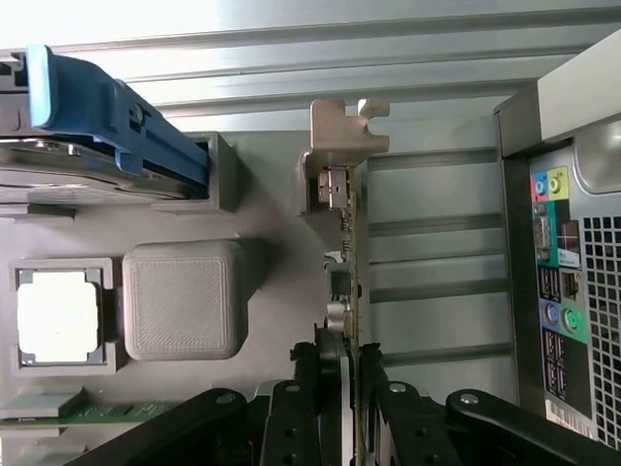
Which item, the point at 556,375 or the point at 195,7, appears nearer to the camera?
the point at 556,375

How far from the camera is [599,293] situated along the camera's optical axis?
181 millimetres

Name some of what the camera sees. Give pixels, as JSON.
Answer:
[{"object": "gpu", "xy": [348, 240]}]

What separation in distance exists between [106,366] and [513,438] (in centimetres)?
21.3

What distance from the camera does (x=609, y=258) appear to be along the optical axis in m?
0.172

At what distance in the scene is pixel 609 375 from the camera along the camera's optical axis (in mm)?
182

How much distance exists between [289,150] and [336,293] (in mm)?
110

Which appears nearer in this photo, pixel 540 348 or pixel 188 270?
pixel 188 270

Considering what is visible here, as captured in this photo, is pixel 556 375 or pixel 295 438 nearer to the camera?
pixel 295 438

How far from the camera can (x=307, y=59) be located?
0.243 m

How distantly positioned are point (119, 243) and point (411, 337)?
18.2 centimetres

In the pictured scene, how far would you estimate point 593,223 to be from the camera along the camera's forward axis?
0.593 feet

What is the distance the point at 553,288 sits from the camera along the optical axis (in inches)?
8.46

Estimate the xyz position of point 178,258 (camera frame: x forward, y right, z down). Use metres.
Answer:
(0.099, -0.032, 0.006)

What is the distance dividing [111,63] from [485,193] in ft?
0.782

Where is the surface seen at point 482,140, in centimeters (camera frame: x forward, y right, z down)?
(24.4, 10.4, -5.6)

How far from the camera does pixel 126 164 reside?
0.371ft

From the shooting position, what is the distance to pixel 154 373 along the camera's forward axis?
0.784 feet
